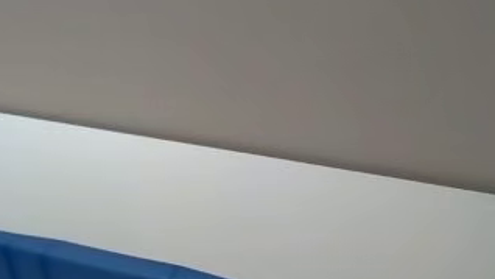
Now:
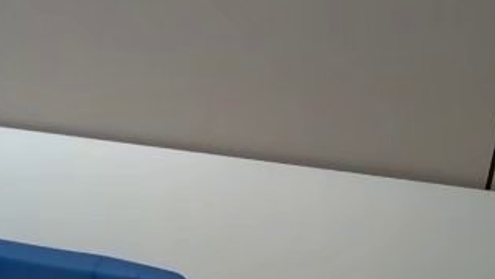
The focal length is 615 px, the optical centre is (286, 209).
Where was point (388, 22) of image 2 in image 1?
[467, 29]
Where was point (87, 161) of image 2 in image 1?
[153, 163]
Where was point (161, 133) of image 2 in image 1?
[226, 136]
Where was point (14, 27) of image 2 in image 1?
[86, 28]
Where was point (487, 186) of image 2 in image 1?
out of view
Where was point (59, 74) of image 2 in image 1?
[128, 75]
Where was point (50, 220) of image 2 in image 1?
[117, 222]
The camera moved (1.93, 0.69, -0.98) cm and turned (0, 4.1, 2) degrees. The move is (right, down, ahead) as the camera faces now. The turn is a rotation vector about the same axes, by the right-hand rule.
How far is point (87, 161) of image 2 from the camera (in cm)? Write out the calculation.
Same point in image 1: (153, 163)
Lens distortion: small
With the camera's turn undone = (153, 163) rotated by (0, -4.1, -2) degrees = (105, 168)
Disparity in x = 105 − 87 = 18 px
Pixels from centre = 105 − 286 = -181 px
Depth = (focal length × move right − pixels from centre × move ahead) / disparity = (615 × 1.93 − (-181) × (-0.98)) / 18 = (1186.95 − 177.38) / 18 = 1009.57 / 18 = 56.1 cm
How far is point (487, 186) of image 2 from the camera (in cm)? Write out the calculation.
Same point in image 1: out of view, so can't triangulate
Depth ≈ 54.1 cm
